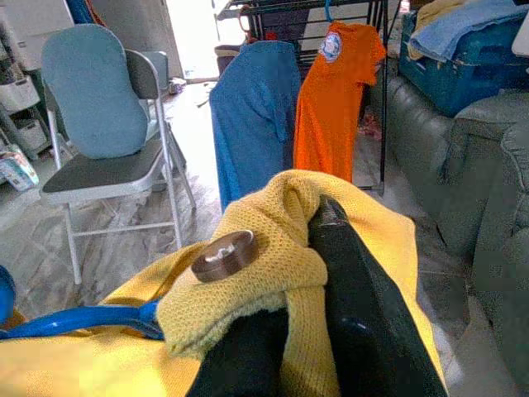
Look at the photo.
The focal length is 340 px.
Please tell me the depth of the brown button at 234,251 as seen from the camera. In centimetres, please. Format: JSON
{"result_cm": 6.1}
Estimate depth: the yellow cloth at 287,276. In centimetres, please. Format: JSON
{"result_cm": 5.9}
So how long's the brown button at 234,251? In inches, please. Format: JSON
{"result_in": 0.5}
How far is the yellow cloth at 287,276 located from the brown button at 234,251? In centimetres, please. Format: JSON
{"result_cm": 1.0}
